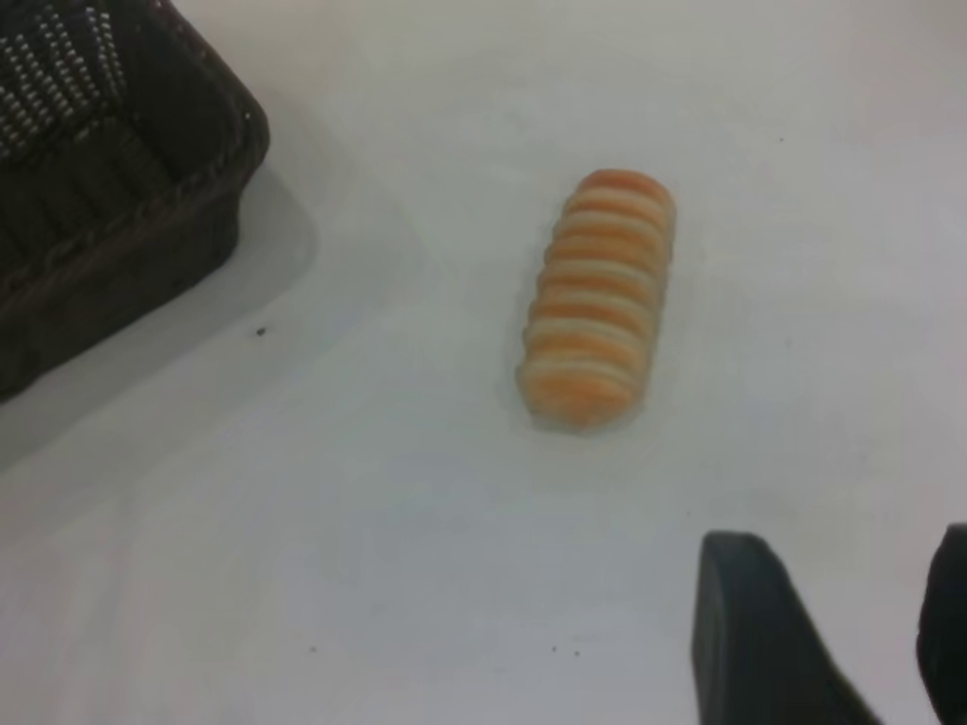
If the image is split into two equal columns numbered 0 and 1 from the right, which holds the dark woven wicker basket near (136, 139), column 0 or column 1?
column 1
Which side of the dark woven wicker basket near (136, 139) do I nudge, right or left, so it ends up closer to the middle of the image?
left
